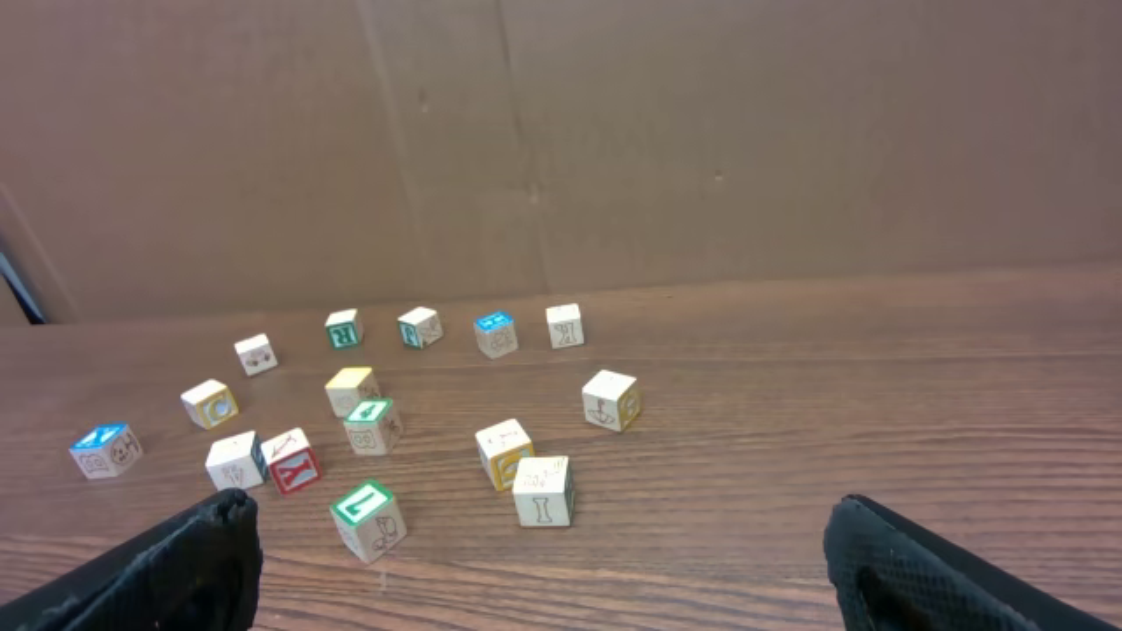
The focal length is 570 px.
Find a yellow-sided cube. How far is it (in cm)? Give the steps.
Position in the image: (504, 444)
Edges: (484, 463), (529, 443)
Apparent size = √((529 − 484)² + (463 − 443)²) = 49 px
Physical size ≈ 3.1 cm
Depth = focal length × physical size ÷ apparent size = 570 × 3.1 ÷ 49 = 36.1 cm
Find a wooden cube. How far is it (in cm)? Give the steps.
Position in the image: (369, 510)
Edges: (350, 493), (389, 547)
Apparent size = √((389 − 350)² + (547 − 493)²) = 67 px
Physical size ≈ 4.0 cm
Depth = focal length × physical size ÷ apparent size = 570 × 4.0 ÷ 67 = 34.0 cm
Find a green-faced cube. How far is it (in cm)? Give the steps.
Position in the image: (372, 423)
Edges: (364, 400), (383, 454)
Apparent size = √((383 − 364)² + (454 − 400)²) = 57 px
Physical size ≈ 4.4 cm
Depth = focal length × physical size ÷ apparent size = 570 × 4.4 ÷ 57 = 44.0 cm
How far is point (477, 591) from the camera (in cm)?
30.6
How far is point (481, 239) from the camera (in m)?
0.653
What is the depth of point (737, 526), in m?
0.317
